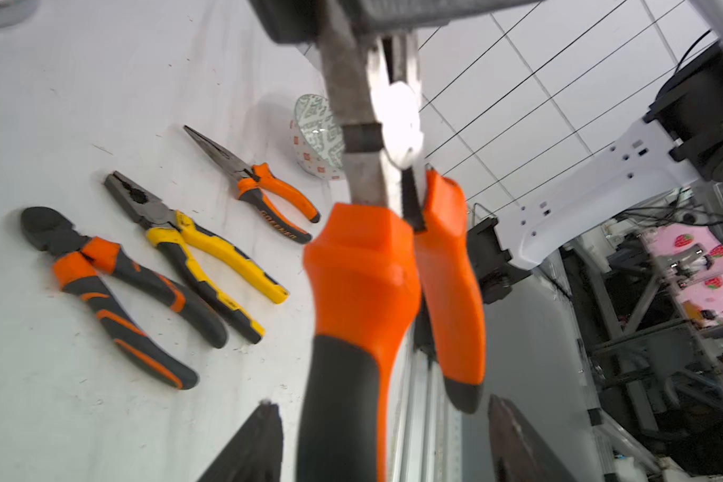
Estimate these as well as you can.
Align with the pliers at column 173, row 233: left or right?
Left
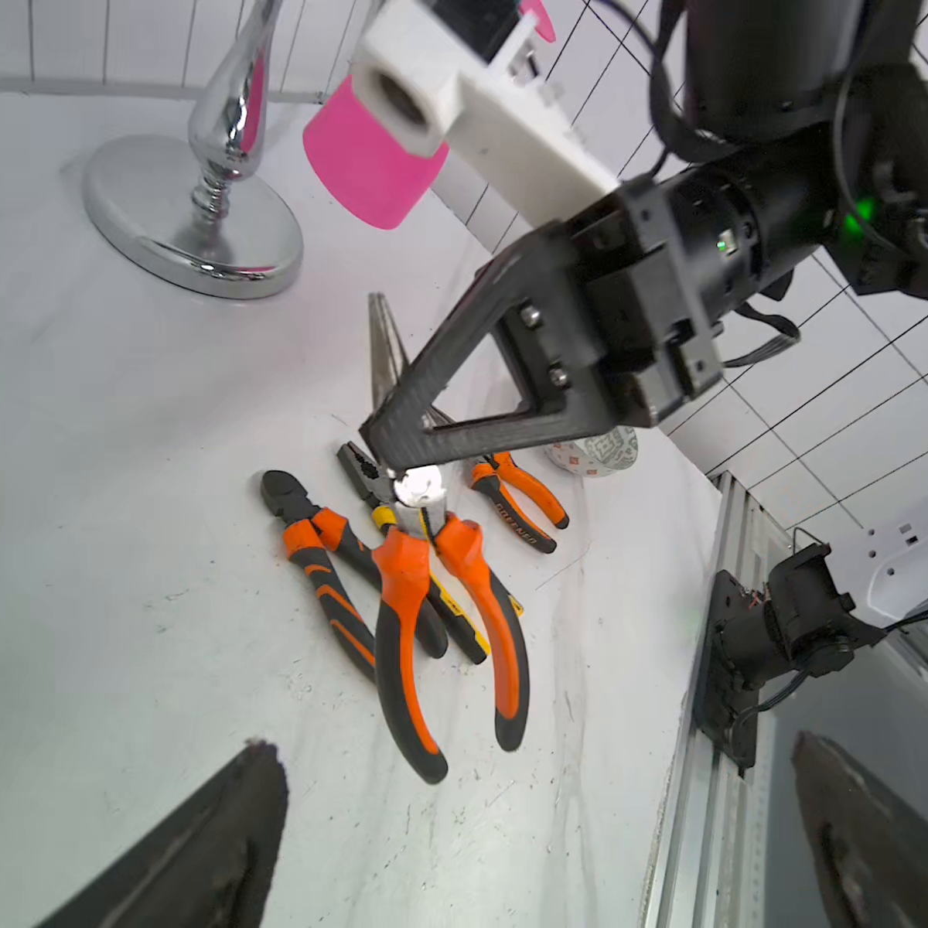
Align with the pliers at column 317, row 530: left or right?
Left
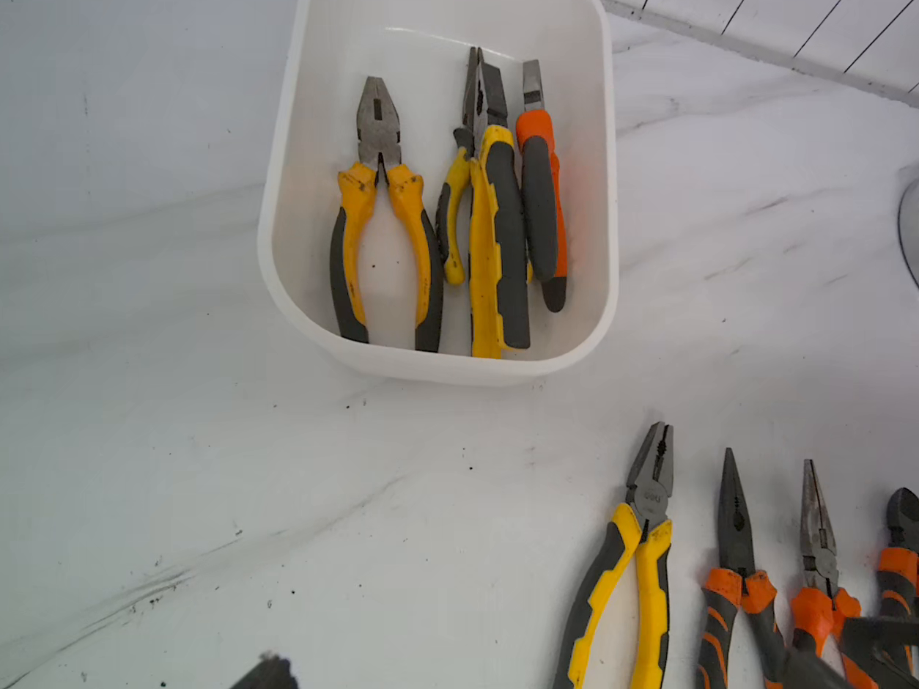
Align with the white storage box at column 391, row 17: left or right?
Left
